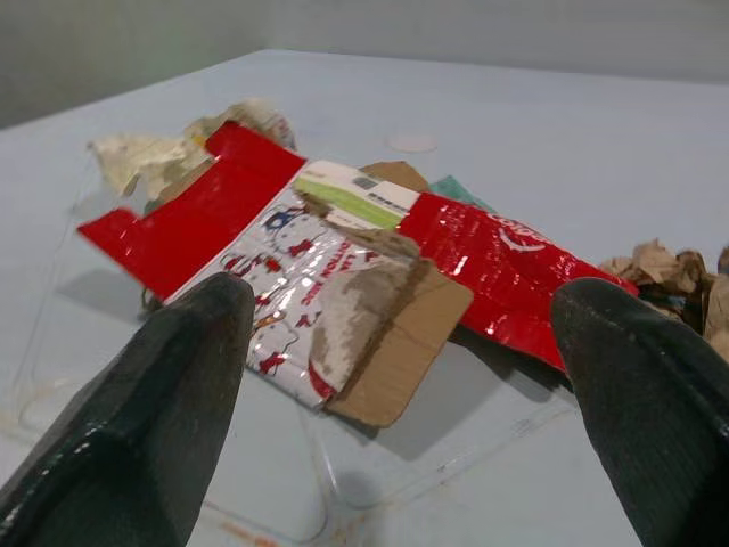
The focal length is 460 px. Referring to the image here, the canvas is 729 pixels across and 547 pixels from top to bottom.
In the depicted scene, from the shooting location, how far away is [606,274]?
20.7 centimetres

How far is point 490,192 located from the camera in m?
0.349

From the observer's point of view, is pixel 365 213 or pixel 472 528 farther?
pixel 365 213

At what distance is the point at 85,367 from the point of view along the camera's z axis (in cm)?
19.9

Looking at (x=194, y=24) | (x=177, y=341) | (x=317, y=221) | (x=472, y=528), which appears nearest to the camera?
(x=177, y=341)

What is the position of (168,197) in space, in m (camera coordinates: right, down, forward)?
(-0.113, -0.042, 0.264)

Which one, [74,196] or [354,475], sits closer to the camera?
[354,475]

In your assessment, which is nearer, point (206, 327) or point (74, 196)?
point (206, 327)

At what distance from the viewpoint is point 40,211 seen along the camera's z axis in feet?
1.008

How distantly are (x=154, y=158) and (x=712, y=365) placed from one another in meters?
0.298

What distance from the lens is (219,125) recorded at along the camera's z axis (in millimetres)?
298

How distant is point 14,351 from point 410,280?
180 millimetres

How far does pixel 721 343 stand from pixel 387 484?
14.6cm

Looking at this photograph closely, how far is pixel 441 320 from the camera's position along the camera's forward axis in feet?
0.627

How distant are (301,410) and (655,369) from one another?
5.61 inches

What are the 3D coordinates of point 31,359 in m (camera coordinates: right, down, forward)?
(-0.147, 0.039, 0.202)

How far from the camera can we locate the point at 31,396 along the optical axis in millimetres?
187

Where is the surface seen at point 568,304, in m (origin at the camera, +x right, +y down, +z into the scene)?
(0.041, 0.007, 0.093)

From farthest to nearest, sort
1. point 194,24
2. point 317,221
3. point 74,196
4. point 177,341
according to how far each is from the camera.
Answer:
point 194,24, point 74,196, point 317,221, point 177,341

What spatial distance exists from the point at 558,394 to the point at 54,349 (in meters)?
0.223

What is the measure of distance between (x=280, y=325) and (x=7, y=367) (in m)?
0.119

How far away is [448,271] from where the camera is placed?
0.221m

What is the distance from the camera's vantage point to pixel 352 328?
0.623 feet
